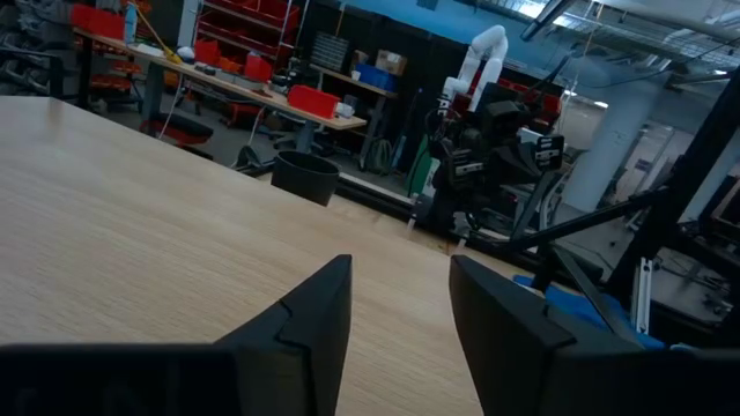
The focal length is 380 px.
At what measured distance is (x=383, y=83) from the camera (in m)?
3.052

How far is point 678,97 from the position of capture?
3123mm

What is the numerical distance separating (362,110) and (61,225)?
3115 mm

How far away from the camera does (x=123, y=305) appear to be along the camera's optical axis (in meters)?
0.121

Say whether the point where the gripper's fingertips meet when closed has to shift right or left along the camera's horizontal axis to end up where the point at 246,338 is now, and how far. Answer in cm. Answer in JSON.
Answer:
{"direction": "left", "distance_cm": 3.1}

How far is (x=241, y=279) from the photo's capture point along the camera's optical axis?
0.155 m

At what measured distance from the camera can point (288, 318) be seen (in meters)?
0.067

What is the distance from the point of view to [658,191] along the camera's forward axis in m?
0.678

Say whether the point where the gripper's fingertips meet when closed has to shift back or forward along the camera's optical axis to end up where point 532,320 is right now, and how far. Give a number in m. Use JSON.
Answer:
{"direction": "back", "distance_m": 0.042}

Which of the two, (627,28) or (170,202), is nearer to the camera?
(170,202)

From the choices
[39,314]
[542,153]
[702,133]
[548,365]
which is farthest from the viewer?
[702,133]

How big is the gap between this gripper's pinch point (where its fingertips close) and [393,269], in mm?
103

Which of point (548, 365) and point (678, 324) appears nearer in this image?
point (548, 365)

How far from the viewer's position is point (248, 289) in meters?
0.150

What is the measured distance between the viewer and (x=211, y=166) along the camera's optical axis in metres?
0.257

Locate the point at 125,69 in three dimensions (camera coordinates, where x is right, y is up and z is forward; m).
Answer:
(-1.253, 0.720, 1.874)

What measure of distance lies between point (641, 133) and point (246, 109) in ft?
10.590

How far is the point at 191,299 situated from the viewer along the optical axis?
0.134 metres

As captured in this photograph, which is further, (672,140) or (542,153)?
(672,140)

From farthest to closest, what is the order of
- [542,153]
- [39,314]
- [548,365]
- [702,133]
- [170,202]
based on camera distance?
[702,133] > [542,153] > [170,202] > [39,314] > [548,365]

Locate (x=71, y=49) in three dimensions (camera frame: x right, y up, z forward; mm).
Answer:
(-1339, 723, 1642)

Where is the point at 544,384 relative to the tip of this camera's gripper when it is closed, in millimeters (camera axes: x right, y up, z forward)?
(19, -10, -46)

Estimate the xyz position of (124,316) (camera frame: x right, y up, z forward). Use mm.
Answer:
(-79, -33, 117)

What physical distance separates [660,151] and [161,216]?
3.918 meters

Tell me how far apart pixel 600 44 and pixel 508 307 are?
3.968m

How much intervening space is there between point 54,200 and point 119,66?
2176mm

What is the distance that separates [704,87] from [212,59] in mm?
3786
